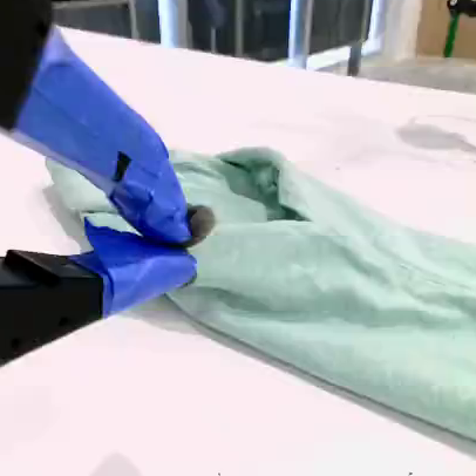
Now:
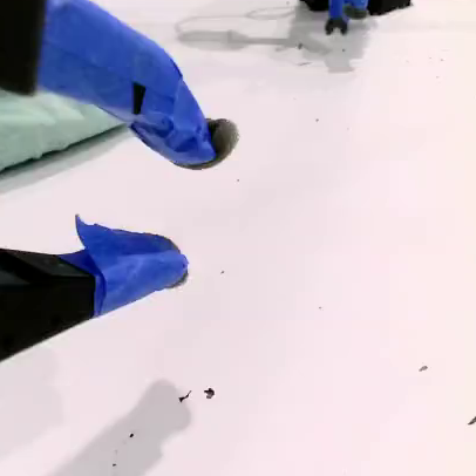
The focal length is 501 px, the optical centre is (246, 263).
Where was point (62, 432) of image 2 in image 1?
out of view
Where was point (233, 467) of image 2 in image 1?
out of view
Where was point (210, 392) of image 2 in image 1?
out of view
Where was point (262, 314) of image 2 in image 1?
out of view
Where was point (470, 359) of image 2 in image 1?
out of view
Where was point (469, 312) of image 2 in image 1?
out of view
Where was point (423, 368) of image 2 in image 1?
out of view
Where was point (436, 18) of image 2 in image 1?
out of view
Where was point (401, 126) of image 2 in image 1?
out of view
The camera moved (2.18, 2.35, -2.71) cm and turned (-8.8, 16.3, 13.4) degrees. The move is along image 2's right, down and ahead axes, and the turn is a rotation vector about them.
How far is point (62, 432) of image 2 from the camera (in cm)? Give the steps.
In image 1: out of view, so can't triangulate
Depth by eye ~ 13.8 cm
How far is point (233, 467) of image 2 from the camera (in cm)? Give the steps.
In image 1: out of view, so can't triangulate
Depth by eye ~ 13.0 cm
